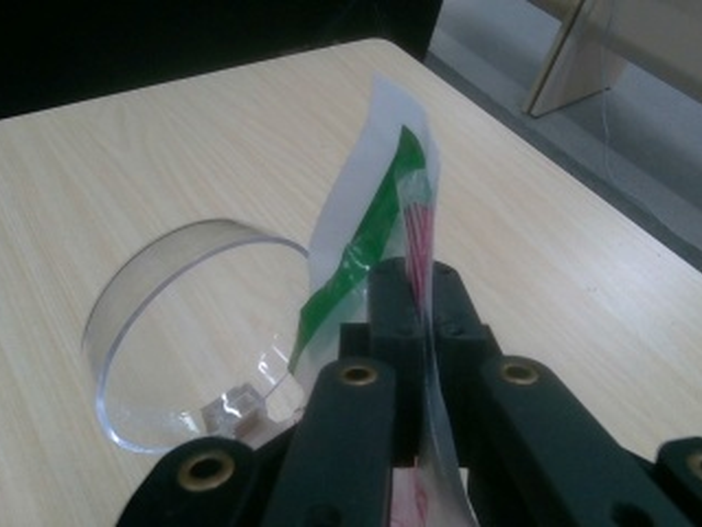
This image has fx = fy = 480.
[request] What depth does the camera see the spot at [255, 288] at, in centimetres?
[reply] 33.9 centimetres
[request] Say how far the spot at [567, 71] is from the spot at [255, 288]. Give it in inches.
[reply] 69.0 inches
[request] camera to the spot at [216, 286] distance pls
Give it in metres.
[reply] 0.336 metres
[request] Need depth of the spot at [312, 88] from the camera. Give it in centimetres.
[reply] 50.5 centimetres
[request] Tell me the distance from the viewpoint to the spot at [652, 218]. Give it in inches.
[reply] 61.5 inches
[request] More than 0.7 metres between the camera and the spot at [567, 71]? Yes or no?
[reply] yes
